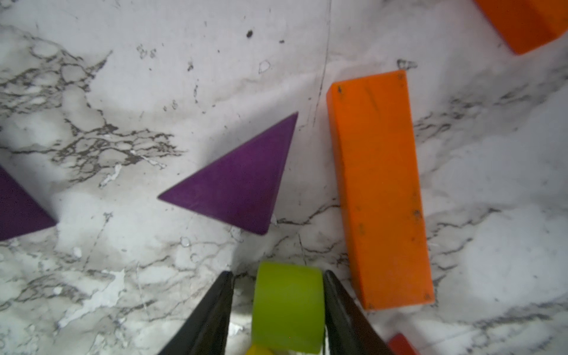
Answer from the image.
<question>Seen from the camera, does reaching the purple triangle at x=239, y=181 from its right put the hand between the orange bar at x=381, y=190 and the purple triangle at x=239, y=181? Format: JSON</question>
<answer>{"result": "yes"}</answer>
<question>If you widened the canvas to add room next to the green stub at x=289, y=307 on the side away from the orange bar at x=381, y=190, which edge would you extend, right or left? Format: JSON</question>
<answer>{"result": "left"}</answer>
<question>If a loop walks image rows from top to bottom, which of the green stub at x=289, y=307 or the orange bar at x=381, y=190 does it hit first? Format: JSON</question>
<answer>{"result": "the orange bar"}</answer>
